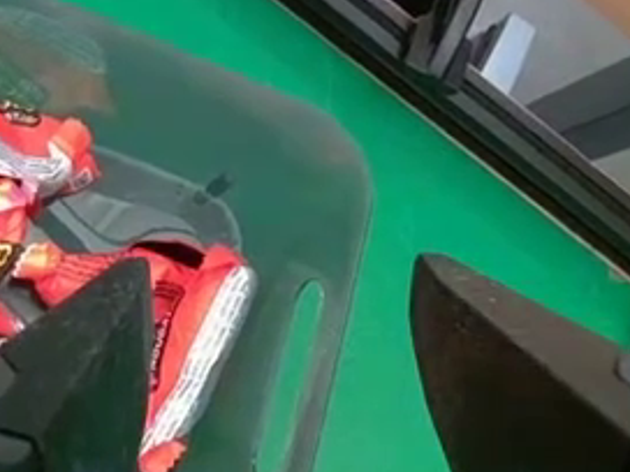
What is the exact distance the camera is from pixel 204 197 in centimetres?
27.0

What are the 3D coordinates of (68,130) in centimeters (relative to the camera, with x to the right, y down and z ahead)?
(-7.9, -3.4, 23.2)

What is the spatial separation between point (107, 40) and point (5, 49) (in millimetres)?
34

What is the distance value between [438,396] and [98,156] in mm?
187

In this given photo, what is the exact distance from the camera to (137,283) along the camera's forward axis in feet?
0.319

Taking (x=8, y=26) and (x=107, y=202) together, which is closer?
(x=8, y=26)

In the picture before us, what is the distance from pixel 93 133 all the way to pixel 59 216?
0.032 metres

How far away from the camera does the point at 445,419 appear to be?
0.100 meters

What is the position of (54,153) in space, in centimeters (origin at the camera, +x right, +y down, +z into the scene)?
(-8.3, -2.6, 22.9)

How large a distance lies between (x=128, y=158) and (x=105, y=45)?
7.5 cm

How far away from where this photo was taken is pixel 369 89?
0.316 meters

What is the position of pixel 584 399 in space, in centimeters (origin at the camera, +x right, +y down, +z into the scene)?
(2.4, 1.5, 7.4)

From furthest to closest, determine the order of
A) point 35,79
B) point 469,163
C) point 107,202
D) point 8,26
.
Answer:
1. point 469,163
2. point 107,202
3. point 35,79
4. point 8,26

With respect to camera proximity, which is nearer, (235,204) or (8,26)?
(8,26)

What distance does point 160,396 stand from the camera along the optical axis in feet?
0.733

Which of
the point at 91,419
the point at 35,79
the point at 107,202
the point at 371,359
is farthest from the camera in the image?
the point at 371,359

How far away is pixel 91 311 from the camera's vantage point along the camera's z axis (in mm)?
86

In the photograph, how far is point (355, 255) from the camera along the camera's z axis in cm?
20.7

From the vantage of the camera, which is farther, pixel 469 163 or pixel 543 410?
pixel 469 163

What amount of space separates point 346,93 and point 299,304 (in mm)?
115

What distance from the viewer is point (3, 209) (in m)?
0.216

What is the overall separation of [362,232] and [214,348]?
0.056 meters

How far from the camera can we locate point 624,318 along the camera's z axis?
13.75 inches
